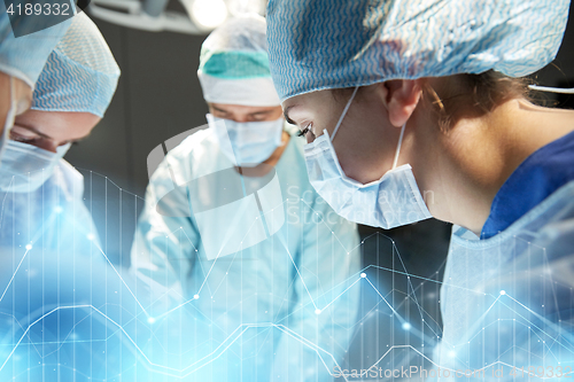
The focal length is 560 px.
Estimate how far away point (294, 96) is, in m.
0.554
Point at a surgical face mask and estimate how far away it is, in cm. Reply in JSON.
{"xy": [369, 196], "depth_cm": 56.8}
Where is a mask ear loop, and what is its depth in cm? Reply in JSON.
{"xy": [344, 112], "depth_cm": 53.9}
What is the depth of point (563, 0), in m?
0.497
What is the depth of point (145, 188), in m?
0.702
